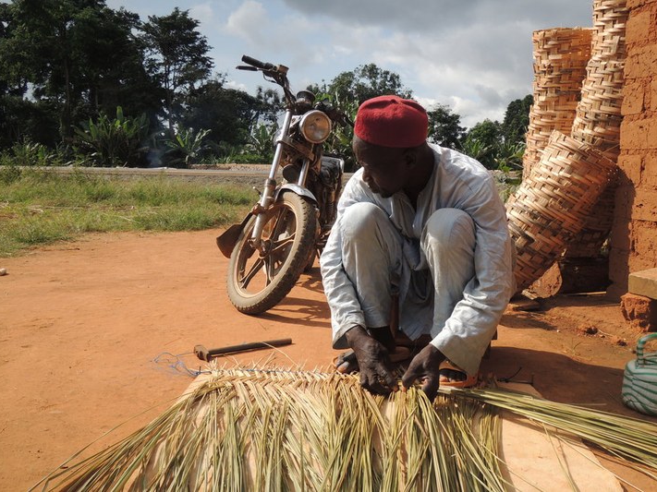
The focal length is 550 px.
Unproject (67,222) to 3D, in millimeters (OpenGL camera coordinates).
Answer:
(-2893, 267, -6139)

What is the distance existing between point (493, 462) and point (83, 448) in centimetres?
121

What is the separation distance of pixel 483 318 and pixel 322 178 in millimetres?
2269

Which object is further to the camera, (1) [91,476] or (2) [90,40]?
(2) [90,40]

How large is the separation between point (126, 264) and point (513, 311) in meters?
3.05

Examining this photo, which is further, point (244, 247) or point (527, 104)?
point (527, 104)

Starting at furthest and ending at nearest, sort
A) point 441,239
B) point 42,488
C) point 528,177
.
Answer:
point 528,177, point 441,239, point 42,488

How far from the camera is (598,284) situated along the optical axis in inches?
152

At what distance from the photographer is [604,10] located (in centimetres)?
335

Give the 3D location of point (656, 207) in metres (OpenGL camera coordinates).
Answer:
(1.82, 0.21, -3.02)

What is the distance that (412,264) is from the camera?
7.17 feet

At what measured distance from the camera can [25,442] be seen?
177cm

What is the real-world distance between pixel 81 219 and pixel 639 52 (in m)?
5.70

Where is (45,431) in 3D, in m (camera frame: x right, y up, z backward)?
(-0.94, -0.62, -1.84)

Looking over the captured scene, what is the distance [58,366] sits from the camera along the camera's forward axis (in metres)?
2.39

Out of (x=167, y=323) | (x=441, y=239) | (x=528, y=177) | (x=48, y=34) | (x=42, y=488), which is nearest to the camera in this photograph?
(x=42, y=488)

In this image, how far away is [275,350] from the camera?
8.57 ft

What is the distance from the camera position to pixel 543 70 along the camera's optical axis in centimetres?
394

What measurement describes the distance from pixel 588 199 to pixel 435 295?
1710 mm

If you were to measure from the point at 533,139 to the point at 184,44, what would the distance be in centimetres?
2872

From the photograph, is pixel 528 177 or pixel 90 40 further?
pixel 90 40

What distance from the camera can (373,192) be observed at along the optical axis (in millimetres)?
2185

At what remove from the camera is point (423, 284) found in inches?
88.3
